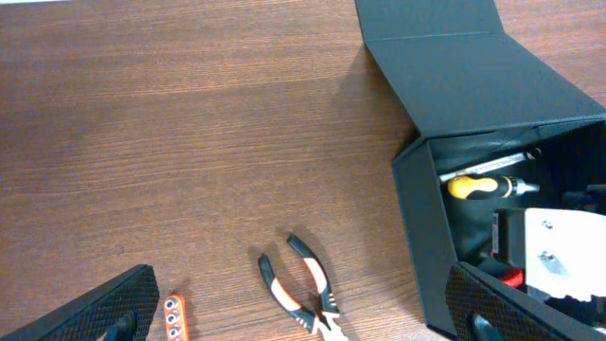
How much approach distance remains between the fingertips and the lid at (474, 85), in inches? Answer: 10.9
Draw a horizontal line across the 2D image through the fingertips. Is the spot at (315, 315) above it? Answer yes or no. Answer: No.
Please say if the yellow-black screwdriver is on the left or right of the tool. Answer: right
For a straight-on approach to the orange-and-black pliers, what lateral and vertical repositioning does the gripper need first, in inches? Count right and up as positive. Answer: (0.5, -7.5)
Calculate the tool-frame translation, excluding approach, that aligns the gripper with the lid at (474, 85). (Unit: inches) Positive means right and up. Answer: (7.5, 0.3)
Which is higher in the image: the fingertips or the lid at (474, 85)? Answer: The lid at (474, 85).
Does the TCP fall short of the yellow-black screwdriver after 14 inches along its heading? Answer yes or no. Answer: No.
